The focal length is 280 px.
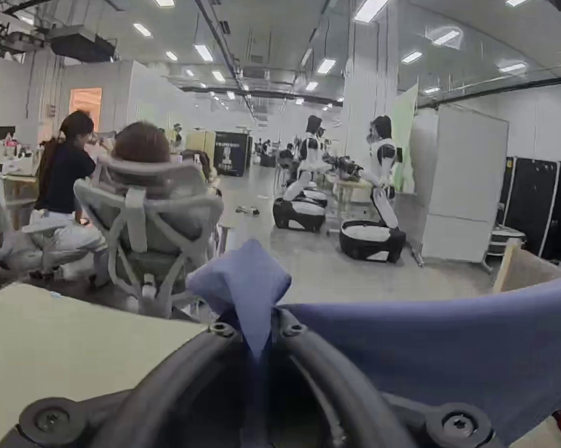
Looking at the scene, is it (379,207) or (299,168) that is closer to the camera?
(379,207)

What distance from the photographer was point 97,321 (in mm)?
728

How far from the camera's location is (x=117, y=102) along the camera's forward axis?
5179mm

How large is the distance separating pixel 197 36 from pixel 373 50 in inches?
167.77

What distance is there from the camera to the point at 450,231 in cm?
279.5

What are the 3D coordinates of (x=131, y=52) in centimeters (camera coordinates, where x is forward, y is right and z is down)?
(546.8, -381.0, -439.7)

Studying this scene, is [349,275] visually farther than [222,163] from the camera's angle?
No

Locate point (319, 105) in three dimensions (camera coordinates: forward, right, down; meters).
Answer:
(6.540, 1.034, -2.982)

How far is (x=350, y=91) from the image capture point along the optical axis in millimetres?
5055

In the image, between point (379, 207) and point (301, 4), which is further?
point (301, 4)

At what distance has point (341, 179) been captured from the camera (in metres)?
3.608

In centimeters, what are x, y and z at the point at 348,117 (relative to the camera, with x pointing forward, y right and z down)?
(518.1, 139.4, -211.7)

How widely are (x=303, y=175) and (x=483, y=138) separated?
7.571 ft

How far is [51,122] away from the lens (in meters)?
4.831

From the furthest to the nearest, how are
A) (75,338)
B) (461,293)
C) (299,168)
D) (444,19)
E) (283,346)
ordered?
(444,19), (299,168), (461,293), (75,338), (283,346)

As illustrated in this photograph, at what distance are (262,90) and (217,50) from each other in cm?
169.2

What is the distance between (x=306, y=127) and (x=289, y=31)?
4171 millimetres

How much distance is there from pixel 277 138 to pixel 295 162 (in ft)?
10.514

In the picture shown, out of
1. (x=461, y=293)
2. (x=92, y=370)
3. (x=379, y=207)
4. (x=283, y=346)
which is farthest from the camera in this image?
(x=379, y=207)

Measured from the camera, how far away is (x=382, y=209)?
285.7 centimetres

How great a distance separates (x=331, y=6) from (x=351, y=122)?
2.369 m

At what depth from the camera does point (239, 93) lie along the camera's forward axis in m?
6.579

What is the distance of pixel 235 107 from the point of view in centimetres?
671.5
